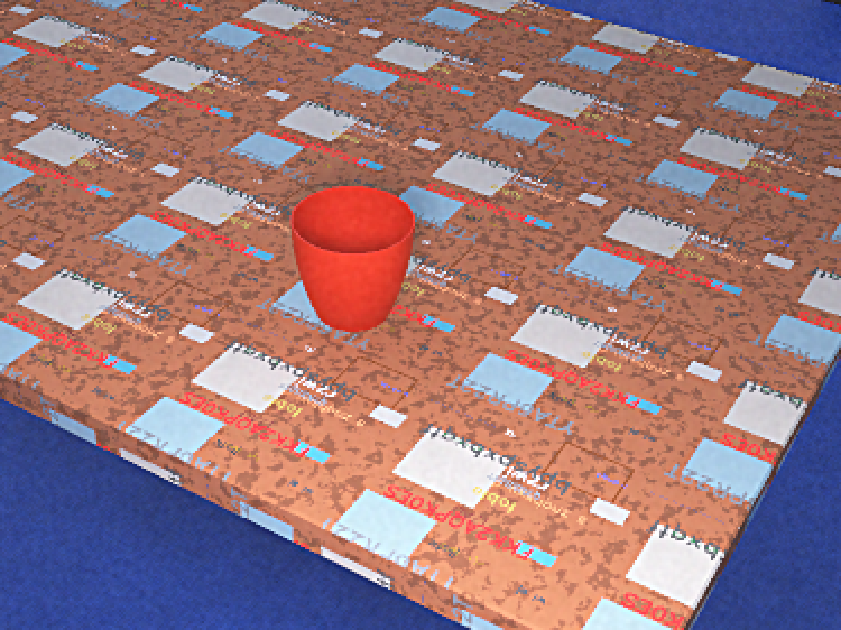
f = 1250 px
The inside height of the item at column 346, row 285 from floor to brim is 7.6 centimeters.
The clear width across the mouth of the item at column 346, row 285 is 8.5 centimeters.
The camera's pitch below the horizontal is 37°.
